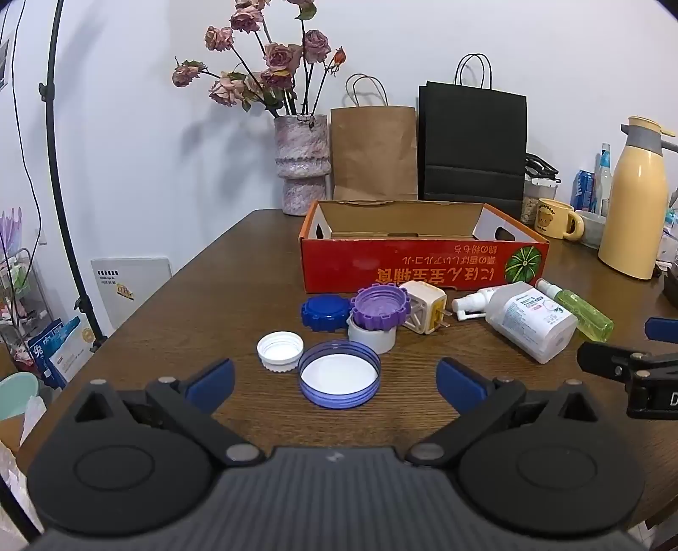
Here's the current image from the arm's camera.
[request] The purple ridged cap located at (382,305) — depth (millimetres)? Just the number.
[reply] 287
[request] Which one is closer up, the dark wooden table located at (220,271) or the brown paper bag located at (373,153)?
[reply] dark wooden table
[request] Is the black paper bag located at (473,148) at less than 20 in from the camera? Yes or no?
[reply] no
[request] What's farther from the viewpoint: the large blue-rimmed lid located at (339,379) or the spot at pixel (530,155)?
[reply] spot at pixel (530,155)
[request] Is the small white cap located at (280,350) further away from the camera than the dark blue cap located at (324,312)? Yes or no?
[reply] no
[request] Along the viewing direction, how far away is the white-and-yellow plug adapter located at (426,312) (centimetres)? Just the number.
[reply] 30.1
